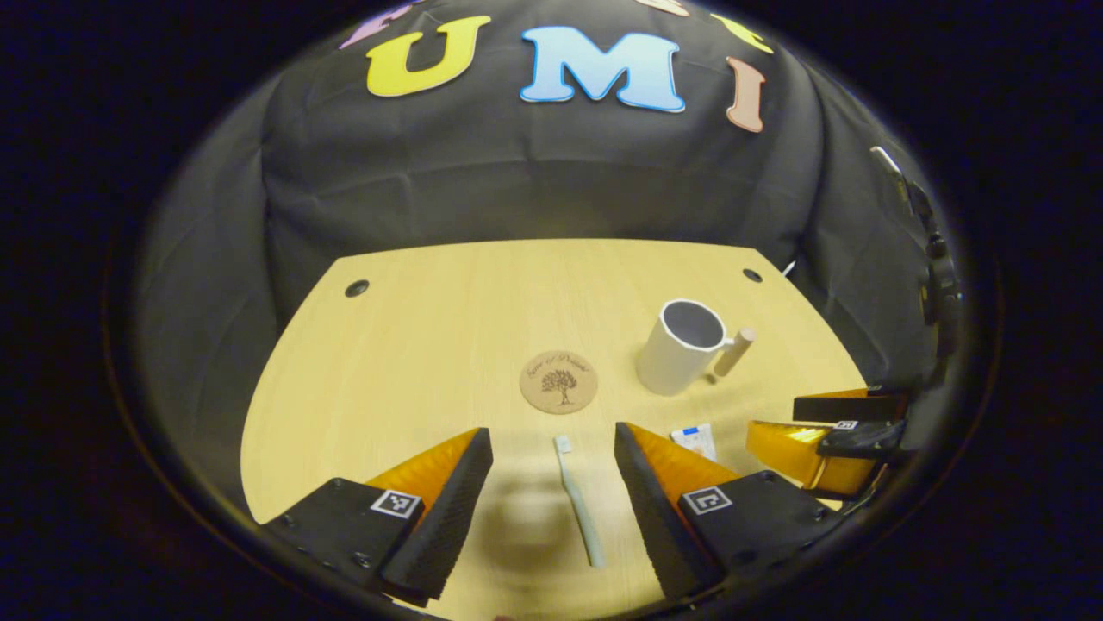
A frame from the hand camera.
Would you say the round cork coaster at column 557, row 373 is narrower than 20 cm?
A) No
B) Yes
B) Yes
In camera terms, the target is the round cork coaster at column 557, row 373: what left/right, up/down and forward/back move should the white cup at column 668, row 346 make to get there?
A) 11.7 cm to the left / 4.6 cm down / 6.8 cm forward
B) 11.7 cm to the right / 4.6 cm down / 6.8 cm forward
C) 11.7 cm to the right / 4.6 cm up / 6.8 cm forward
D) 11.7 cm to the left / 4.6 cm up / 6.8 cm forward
A) 11.7 cm to the left / 4.6 cm down / 6.8 cm forward
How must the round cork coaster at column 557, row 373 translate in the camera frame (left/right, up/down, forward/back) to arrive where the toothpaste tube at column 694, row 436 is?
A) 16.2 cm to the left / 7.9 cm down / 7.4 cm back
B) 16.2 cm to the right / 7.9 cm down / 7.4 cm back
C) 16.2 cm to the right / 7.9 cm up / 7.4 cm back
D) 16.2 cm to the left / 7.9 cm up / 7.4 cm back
B) 16.2 cm to the right / 7.9 cm down / 7.4 cm back
